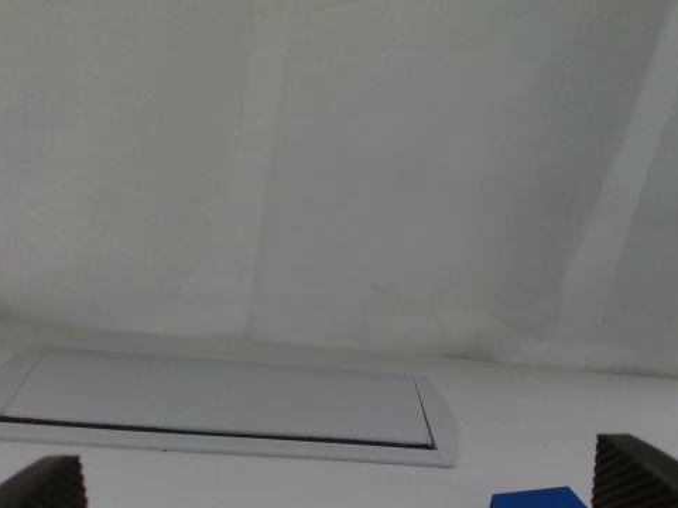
Input: How far does the camera sit from point column 40, row 367 (inches)?
Output: 19.0 inches
Input: Depth reading at point column 403, row 278 (inches)?
Output: 22.0 inches
Input: How far is point column 30, row 151 from where the picture was taken (inches)?
Output: 19.7 inches
Input: Tell me how far into the scene point column 588, row 37 sits, measured from the camera. Answer in inches.
Output: 18.8 inches
Input: depth of point column 455, row 405
Answer in inches.
Output: 19.8 inches
Input: At what distance from the camera does point column 216, row 360 appear (inches)?
Output: 20.5 inches
